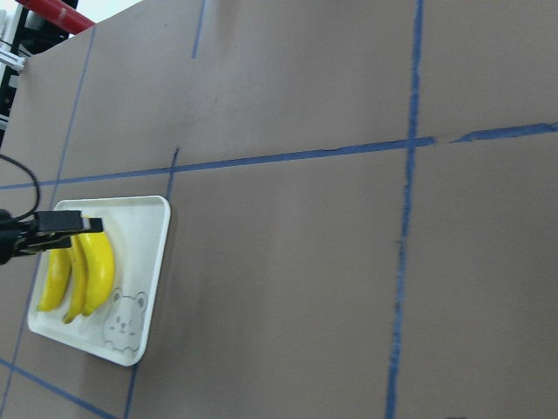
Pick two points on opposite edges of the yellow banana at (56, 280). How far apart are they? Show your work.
Actual size ≈ 3.9 cm
Endpoints: (47, 278), (67, 283)
Size in pixels = sqrt((67 - 47)^2 + (283 - 278)^2) = 21 px
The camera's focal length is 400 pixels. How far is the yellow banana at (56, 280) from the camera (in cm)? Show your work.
Depth = focal length * actual size / size in pixels = 400 * 3.9 / 21 = 74.3 cm
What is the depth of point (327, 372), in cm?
43.7
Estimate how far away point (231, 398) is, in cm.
50.2
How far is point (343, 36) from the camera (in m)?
0.53
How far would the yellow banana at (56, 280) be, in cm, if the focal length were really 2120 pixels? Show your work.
Depth = focal length * actual size / size in pixels = 2120 * 3.9 / 21 = 393.7 cm
